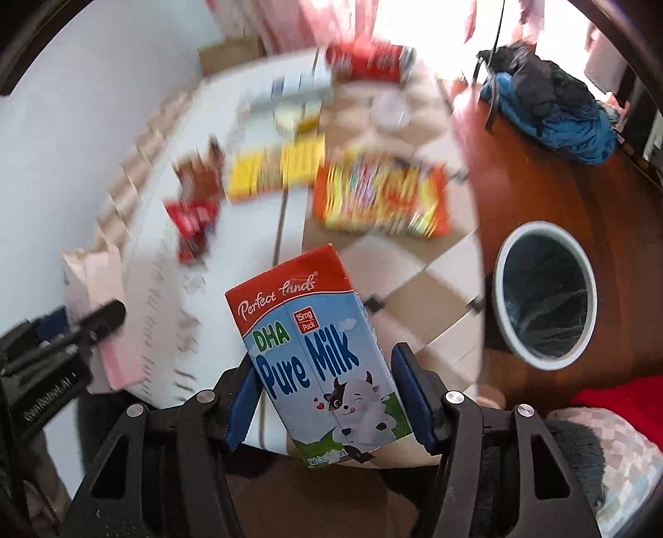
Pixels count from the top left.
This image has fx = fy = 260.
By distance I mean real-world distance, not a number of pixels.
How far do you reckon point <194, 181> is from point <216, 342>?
Approximately 180 mm
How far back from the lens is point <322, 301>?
Approximately 104 mm
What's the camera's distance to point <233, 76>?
Approximately 344 mm
